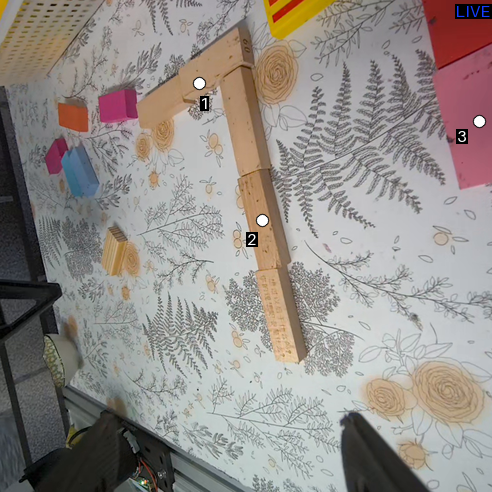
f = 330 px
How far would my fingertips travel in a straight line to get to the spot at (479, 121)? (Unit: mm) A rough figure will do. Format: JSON {"result_mm": 183}
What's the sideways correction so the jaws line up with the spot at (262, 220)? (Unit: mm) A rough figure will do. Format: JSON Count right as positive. {"right_mm": 27}
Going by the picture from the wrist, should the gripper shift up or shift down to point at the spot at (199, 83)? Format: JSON {"result": "up"}
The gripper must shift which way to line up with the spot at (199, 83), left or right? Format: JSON {"result": "left"}
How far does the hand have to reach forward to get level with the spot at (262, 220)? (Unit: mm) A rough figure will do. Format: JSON {"result_mm": 186}
